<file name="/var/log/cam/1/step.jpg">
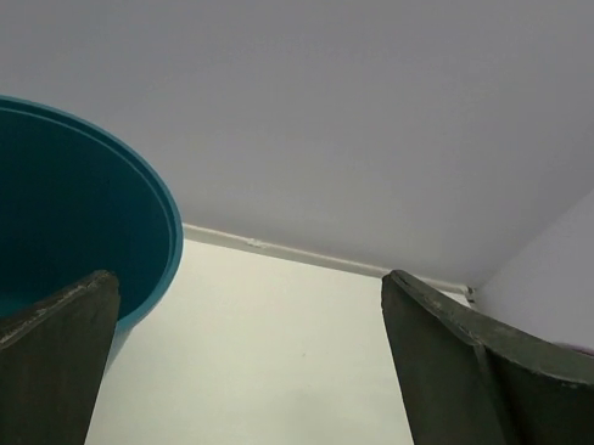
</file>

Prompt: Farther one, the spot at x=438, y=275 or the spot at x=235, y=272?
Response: It's the spot at x=438, y=275.

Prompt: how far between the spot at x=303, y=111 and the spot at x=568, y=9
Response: roughly 15 in

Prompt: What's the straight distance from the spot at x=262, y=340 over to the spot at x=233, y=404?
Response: About 5 in.

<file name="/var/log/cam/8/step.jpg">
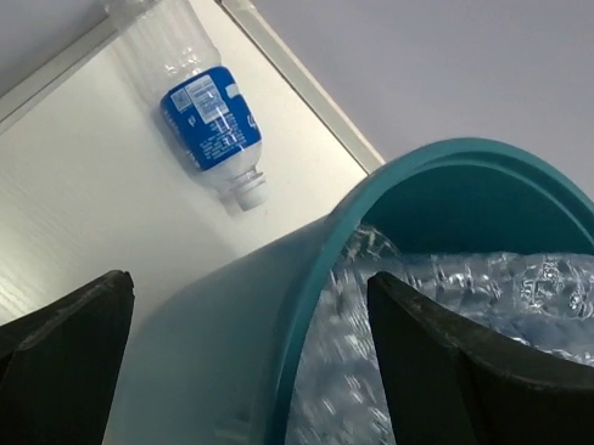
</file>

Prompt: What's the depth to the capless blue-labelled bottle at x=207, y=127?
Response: Somewhere near 15 in.

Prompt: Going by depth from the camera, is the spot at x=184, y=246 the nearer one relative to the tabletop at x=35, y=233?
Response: no

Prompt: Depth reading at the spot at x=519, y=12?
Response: Its depth is about 15 in.

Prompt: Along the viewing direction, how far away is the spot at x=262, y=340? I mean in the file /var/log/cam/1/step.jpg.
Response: The camera is 27 in from the spot at x=262, y=340.

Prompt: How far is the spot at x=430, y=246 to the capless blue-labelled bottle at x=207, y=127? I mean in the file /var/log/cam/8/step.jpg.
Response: It comes to 8 in.

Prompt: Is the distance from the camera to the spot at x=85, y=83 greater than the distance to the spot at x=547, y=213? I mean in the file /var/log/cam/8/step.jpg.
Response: yes

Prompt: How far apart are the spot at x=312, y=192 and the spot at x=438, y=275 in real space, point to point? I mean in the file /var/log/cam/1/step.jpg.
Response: The distance is about 16 in.

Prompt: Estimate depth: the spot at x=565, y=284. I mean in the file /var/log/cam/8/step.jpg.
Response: Close to 8 in.

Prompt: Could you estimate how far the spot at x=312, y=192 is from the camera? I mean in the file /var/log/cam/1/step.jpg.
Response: Approximately 31 in.

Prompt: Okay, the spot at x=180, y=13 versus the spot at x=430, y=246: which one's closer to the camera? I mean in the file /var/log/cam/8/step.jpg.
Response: It looks like the spot at x=430, y=246 is nearer.

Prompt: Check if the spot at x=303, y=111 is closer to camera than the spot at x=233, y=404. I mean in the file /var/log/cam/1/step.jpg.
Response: no

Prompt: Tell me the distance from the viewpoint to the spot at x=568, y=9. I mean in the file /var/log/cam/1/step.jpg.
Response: It's about 25 in away.

